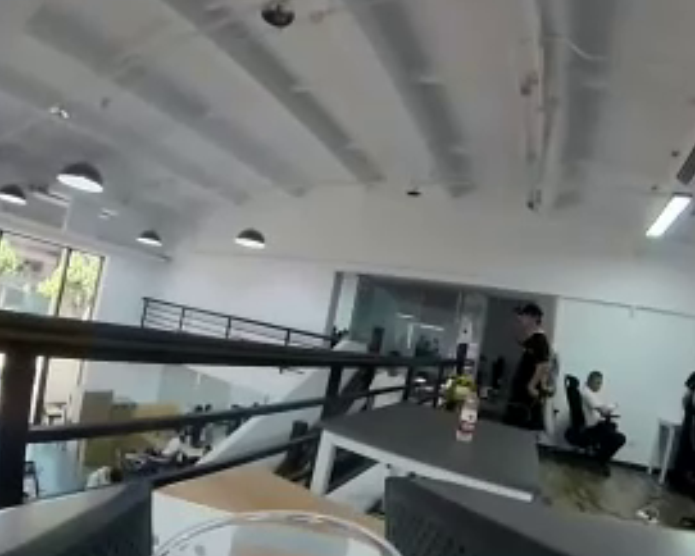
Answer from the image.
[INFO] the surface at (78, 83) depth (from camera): 3.91 meters
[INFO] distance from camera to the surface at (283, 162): 6.51 meters
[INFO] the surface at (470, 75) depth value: 3.60 meters
